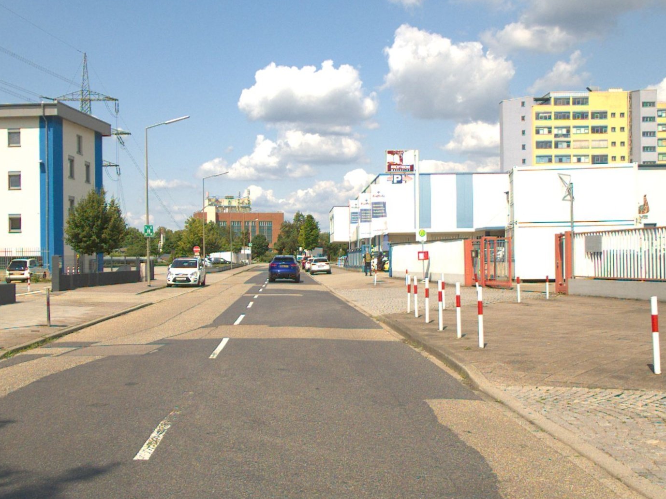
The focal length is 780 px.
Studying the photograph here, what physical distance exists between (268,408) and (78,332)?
10.8m

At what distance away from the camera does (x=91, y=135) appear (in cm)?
6499

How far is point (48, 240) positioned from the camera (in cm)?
5659

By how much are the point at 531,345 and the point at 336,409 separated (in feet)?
18.6

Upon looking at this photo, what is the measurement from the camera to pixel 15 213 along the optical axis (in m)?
56.7

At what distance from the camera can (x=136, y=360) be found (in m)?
12.6

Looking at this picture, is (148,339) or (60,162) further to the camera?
(60,162)

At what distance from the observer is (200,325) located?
19071mm

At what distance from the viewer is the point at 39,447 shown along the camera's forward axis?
658 centimetres

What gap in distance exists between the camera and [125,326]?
19.6 metres

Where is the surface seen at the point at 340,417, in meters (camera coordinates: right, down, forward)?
(0.07, 1.64, 8.01)

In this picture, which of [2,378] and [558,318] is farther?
[558,318]

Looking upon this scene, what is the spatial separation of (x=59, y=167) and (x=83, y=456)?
181 feet

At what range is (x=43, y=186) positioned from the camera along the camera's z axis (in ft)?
186

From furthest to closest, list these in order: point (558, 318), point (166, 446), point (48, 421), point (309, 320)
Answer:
1. point (309, 320)
2. point (558, 318)
3. point (48, 421)
4. point (166, 446)

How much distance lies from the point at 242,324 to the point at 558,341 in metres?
8.28

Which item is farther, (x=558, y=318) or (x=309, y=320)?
(x=309, y=320)

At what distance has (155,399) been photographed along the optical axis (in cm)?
901

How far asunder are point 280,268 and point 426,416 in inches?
1571

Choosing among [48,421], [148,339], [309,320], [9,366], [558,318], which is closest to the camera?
[48,421]

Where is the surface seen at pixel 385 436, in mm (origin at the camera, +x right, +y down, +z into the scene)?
(477, 1628, 7142)

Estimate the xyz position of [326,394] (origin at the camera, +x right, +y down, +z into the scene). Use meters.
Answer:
(-0.08, 1.64, 9.27)

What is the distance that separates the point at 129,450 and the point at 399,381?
15.3ft
